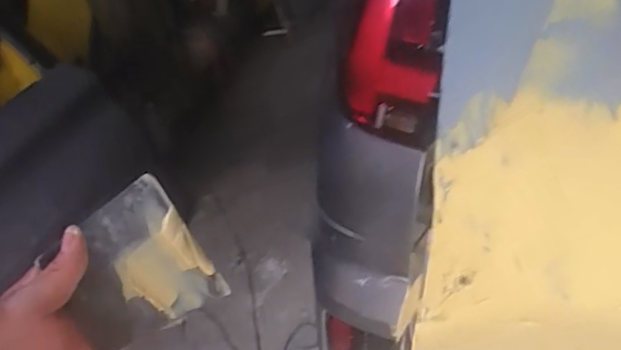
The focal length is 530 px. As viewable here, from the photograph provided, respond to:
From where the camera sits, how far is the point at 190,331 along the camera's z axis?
1714 mm

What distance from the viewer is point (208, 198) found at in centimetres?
221.0

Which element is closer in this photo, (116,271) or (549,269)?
(549,269)

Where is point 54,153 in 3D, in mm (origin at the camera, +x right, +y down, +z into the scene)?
(-678, -57, 1383)

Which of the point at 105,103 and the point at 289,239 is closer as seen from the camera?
the point at 105,103

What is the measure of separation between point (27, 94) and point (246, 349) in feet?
3.25

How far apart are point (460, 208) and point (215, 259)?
177.4 centimetres

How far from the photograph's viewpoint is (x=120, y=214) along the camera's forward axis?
14.76 inches

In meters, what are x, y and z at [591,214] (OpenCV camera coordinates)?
(0.127, 0.018, 0.241)

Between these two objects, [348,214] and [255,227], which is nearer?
[348,214]

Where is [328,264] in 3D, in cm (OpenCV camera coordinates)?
(3.0, 14.5, 85.1)

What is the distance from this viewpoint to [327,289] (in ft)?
2.86

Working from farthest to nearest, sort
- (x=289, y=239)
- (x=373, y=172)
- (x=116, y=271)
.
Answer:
(x=289, y=239) → (x=373, y=172) → (x=116, y=271)

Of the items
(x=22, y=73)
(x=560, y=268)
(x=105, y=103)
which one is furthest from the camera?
(x=22, y=73)

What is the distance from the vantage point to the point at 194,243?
384mm

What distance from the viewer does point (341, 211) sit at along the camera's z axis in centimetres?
78.9

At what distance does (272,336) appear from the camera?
1722mm

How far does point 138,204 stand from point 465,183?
243 mm

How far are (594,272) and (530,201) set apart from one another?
0.04 meters

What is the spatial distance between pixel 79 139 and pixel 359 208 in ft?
3.13

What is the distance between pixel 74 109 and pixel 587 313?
141.6 centimetres

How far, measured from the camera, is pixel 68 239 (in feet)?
1.13

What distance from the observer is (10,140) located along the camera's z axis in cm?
133.4
